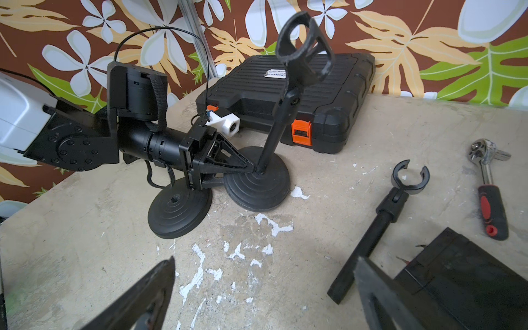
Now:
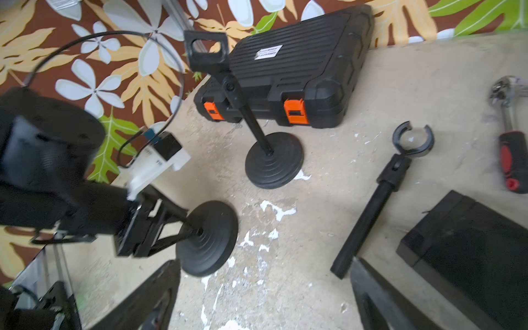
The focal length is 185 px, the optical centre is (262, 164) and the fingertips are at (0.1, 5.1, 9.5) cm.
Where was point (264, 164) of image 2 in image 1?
[264, 177]
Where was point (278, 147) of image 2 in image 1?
[279, 162]
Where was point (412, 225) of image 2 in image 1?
[408, 256]
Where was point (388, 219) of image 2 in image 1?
[384, 249]
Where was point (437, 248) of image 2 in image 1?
[437, 280]
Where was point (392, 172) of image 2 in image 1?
[392, 203]
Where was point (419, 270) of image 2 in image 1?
[420, 300]
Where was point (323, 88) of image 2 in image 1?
[333, 115]
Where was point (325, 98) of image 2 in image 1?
[333, 125]
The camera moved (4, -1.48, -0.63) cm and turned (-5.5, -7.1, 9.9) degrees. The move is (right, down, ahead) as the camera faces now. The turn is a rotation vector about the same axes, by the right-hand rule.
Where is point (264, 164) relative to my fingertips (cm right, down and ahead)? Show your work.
Match in image 1: (264, 177)
Lens distortion: small
Corrected for the turn = (264, 177) rotated by (5.5, 7.1, -9.9) degrees = (288, 157)
Disparity in x = 288 - 264 = 24 px
Pixels from centre = 288 - 262 = 26 px
Depth = (focal length * move right - pixels from centre * move ahead) / disparity = (185 * 4 - 26 * (-0.63)) / 24 = (740 - (-16.38)) / 24 = 756.38 / 24 = 31.5 cm
Right of the camera = (x - centre x) * depth / focal length = (264 - 262) * 31.5 / 185 = 0.3 cm
Down from the camera = (y - centre y) * depth / focal length = (164 - 164) * 31.5 / 185 = 0.0 cm
Offset = (right, down, depth) - fingertips = (0.3, 0.0, 31.5) - (0.1, 5.1, 9.5) = (0.2, -5.1, 22.0) cm
Would the fingertips close on that exact spot? no
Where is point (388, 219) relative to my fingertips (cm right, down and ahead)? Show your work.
Match in image 1: (384, 249)
Lens distortion: small
Corrected for the turn = (384, 249) rotated by (5.5, 7.1, -9.9) degrees = (427, 210)
Disparity in x = 427 - 388 = 39 px
Pixels from centre = 427 - 262 = 165 px
Depth = (focal length * move right - pixels from centre * move ahead) / disparity = (185 * 4 - 165 * (-0.63)) / 39 = (740 - (-103.95)) / 39 = 843.95 / 39 = 21.6 cm
Right of the camera ~ 14.7 cm
Down from the camera ~ 6.0 cm
Offset = (right, down, depth) - fingertips = (14.7, 6.0, 21.6) - (0.1, 5.1, 9.5) = (14.6, 0.9, 12.1) cm
Would the fingertips close on that exact spot? no
